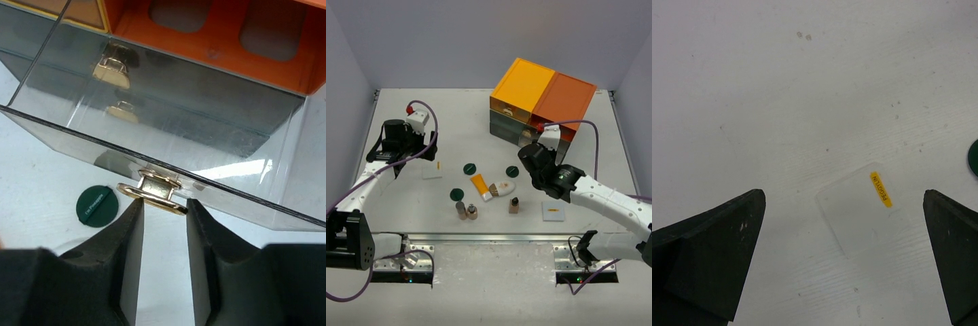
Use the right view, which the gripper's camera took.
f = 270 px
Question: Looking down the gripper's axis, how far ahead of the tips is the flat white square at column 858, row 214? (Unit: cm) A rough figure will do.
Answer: 5 centimetres

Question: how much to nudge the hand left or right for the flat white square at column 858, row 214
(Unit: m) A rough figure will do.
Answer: right: 0.01 metres

